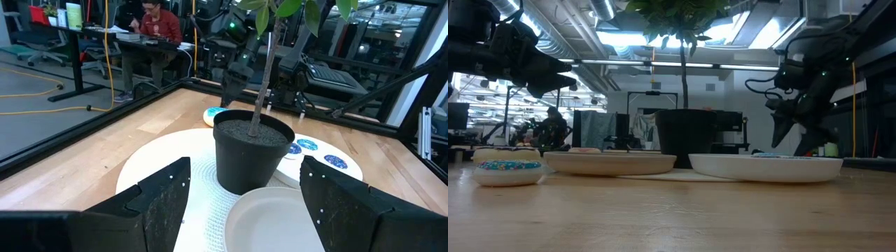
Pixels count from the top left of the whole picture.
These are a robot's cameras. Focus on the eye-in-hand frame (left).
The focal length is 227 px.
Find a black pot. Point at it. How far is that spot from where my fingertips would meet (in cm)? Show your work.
Where the fingertips would meet: at (247, 168), depth ≈ 11.0 cm
Black pot: at (253, 146), depth ≈ 28.6 cm
Ahead = object depth − fingertip depth = 28.6 − 11.0 = 17.6 cm
Right of the fingertips ≈ 2.4 cm
Down from the fingertips ≈ 0.4 cm
Straight-line distance = √(ahead² + right² + down²) = √(17.6² + 2.4² + 0.4²) = 17.8 cm
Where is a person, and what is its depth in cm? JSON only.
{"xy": [158, 28], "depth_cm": 210.5}
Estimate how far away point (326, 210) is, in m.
0.085
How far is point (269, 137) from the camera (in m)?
0.344
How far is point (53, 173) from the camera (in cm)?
31.9
